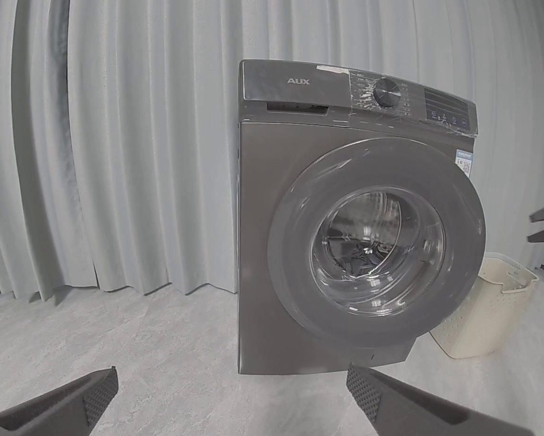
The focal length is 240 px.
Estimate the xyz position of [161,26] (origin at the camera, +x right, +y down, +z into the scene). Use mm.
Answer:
(-380, -753, 748)

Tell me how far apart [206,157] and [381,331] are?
843 mm

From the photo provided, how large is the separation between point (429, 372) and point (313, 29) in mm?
1368

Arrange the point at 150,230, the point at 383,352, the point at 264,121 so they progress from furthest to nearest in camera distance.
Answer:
the point at 150,230
the point at 383,352
the point at 264,121

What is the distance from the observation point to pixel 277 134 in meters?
0.481

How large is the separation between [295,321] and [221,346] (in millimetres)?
356

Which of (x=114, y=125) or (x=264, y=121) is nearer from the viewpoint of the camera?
(x=264, y=121)

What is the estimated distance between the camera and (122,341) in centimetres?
73.8

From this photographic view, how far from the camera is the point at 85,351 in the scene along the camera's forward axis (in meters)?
0.649

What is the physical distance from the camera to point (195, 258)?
105.0cm

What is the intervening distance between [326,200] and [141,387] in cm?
75.3

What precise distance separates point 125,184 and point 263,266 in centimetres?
70.3

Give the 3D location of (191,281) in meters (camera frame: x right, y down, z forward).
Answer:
(-0.368, 0.291, 1.060)

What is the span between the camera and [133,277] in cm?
100.6

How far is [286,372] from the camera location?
68.1 cm

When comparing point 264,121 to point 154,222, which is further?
point 154,222

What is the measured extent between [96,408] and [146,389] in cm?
74.7

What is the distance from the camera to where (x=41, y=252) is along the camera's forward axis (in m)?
0.789

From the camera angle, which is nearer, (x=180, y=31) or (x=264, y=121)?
(x=264, y=121)

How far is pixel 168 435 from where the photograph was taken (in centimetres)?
44.6

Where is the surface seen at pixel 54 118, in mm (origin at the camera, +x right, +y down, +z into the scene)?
(-845, -437, 715)

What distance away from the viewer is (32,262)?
716mm

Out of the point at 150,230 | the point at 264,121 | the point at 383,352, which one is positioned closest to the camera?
the point at 264,121
